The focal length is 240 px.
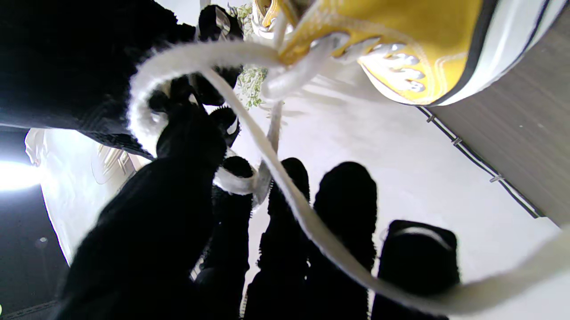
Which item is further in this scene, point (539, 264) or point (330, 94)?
point (330, 94)

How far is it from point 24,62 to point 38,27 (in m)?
0.015

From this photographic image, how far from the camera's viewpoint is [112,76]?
4.19 inches

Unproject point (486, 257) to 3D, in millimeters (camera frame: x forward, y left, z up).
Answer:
(325, -285, -114)

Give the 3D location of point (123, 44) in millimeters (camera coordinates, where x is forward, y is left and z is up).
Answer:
(108, 69, 58)

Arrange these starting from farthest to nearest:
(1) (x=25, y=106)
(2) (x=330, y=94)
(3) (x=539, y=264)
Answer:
(2) (x=330, y=94) → (3) (x=539, y=264) → (1) (x=25, y=106)

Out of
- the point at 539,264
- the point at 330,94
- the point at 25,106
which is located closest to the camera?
the point at 25,106

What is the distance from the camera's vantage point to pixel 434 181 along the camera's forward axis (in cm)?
36.0

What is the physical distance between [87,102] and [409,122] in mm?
405

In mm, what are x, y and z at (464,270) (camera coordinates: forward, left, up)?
(334, -262, -135)

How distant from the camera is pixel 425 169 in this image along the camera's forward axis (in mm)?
366

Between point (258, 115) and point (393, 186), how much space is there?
0.282m

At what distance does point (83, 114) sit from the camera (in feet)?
0.359

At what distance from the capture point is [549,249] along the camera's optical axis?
0.300 metres

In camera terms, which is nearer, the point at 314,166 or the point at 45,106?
the point at 45,106

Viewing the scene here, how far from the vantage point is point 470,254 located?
0.332 meters

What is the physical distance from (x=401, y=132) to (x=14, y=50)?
421 millimetres

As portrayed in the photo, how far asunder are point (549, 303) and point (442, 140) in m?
0.242

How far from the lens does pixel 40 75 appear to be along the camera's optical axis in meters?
0.096

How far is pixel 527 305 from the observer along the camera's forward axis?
0.305 meters

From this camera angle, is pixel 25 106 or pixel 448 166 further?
pixel 448 166

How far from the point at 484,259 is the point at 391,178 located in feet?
0.522

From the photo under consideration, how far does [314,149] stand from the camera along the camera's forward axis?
440 millimetres
